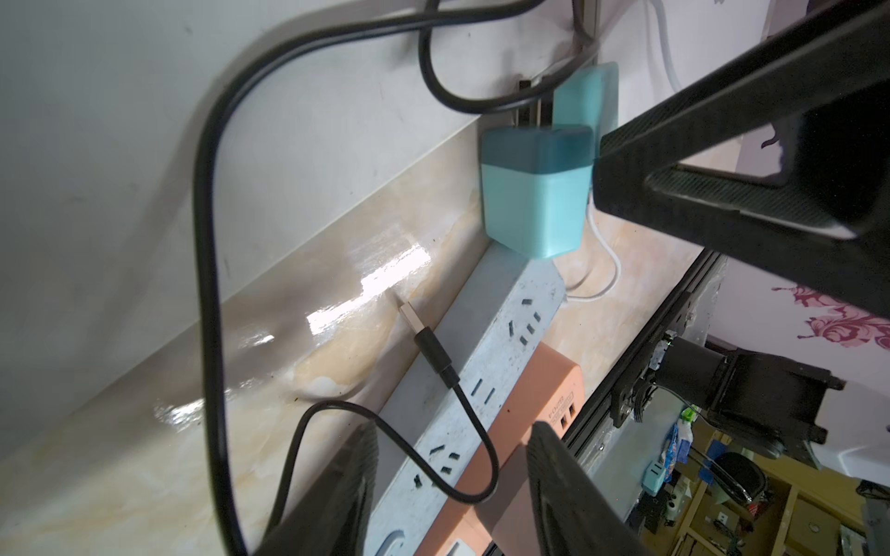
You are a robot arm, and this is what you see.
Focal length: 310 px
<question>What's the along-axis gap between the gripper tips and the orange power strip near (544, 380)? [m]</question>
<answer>About 0.079 m</answer>
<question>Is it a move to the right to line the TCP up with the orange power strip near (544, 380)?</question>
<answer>Yes</answer>
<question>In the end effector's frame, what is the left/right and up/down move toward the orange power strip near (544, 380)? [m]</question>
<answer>0.058 m to the right, then 0.055 m down</answer>
